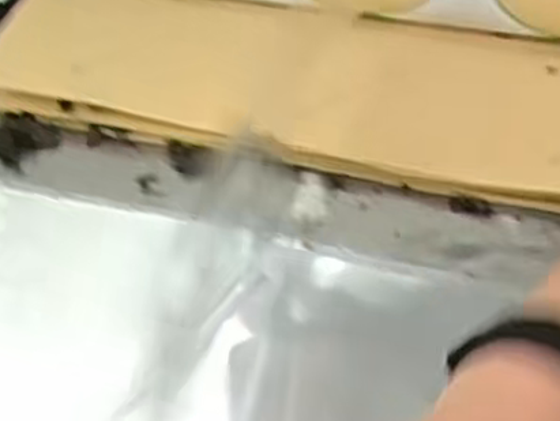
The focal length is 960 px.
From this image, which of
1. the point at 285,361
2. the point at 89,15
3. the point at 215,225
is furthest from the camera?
the point at 89,15

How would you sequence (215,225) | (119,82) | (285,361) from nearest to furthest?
(285,361) → (215,225) → (119,82)

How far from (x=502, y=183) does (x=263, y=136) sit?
160mm

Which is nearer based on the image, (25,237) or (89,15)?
(25,237)

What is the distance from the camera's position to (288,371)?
1.738 ft

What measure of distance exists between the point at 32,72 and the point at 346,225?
0.838 feet

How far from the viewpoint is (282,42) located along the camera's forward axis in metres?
0.71

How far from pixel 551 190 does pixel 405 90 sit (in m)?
0.12

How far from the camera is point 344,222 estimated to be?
609 mm

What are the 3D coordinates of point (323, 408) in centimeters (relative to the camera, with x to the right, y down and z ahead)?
(2.4, 10.8, 52.3)

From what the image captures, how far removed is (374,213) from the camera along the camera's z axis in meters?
0.61

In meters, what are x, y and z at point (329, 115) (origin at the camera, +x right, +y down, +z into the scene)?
(0.034, -0.065, 0.657)

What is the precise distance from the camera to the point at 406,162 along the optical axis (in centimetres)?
62.9

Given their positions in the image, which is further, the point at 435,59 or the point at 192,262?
the point at 435,59

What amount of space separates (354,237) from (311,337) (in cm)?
8.9

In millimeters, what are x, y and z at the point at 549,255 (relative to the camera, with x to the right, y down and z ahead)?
(164, 27, 589)

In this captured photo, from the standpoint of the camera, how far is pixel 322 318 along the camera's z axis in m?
0.55

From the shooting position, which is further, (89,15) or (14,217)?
(89,15)

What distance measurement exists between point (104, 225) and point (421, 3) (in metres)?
0.31

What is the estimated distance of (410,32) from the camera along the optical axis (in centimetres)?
72.4

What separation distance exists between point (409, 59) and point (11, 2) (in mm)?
329

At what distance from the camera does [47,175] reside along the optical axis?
647 millimetres

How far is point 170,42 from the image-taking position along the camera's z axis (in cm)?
71.3
